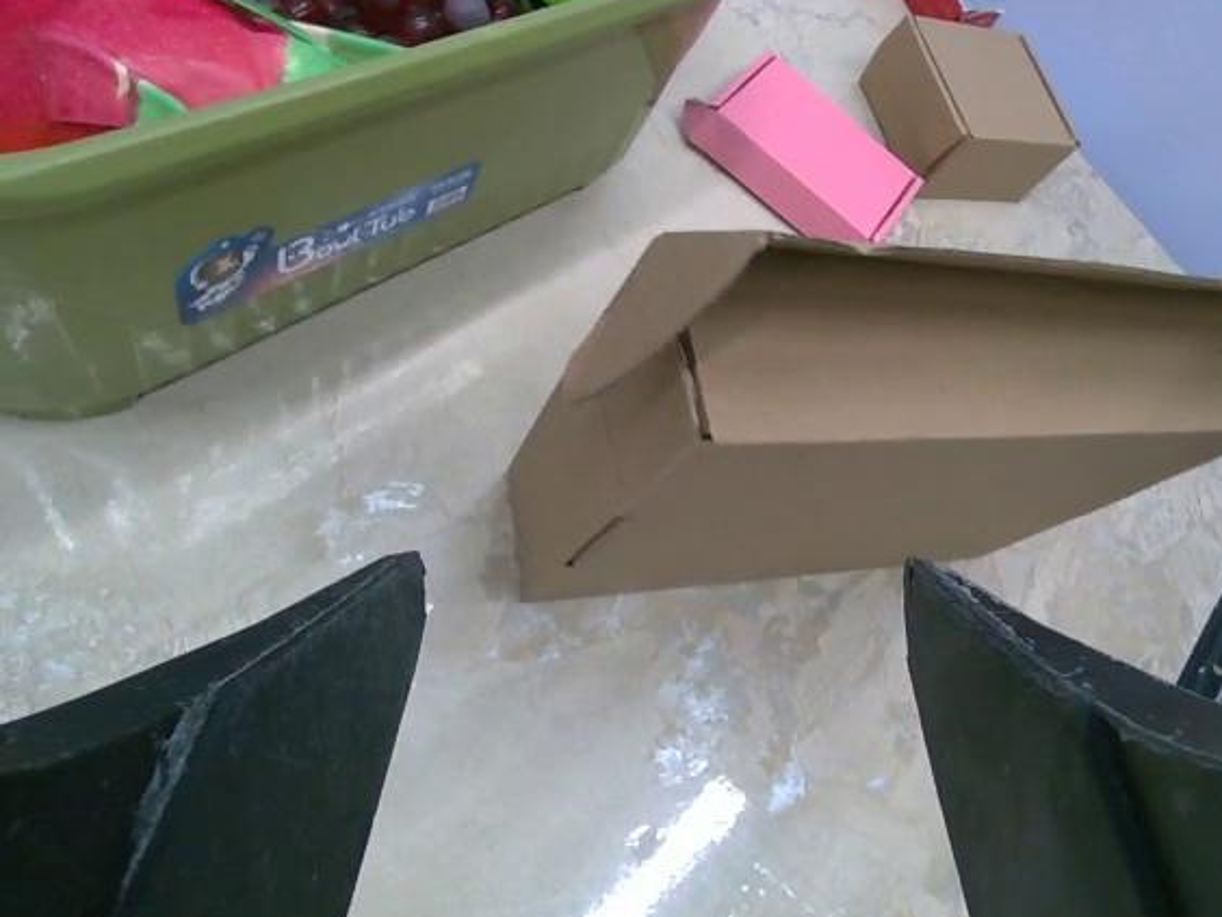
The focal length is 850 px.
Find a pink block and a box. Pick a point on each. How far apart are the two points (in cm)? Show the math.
Pink block: at (772, 131), depth ≈ 50.3 cm
Box: at (965, 105), depth ≈ 53.7 cm
Gap in the image plane ≈ 13.0 cm
Depth gap = 53.7 − 50.3 = 3.4 cm
Straight-line distance = √(gap in the image plane² + depth gap²) = √(13.0² + 3.4²) = 13.4 cm
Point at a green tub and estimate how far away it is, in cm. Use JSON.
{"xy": [310, 189], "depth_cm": 26.1}
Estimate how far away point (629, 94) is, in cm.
36.9
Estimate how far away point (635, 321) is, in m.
0.208
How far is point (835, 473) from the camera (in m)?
0.254
